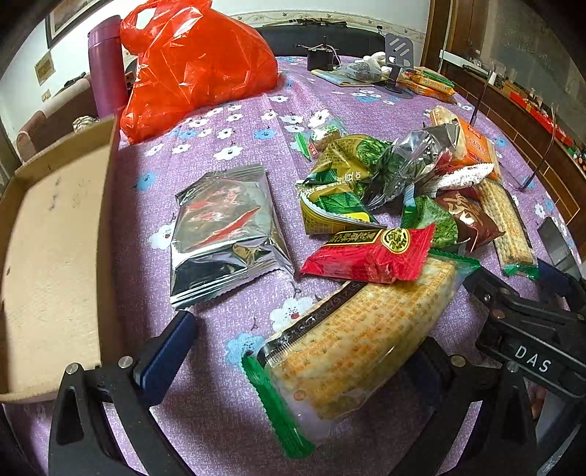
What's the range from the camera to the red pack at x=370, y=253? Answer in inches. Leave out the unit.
3.7
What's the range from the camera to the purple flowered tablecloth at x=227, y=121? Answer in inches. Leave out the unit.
9.0
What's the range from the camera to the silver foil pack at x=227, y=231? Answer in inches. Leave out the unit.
4.6
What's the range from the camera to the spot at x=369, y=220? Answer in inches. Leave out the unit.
4.4
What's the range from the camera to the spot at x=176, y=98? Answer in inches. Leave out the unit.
8.5
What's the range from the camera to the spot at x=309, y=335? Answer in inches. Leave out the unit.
3.3
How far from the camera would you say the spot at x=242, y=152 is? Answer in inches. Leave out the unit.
7.6
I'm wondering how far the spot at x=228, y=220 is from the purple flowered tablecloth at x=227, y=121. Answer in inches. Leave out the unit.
7.0
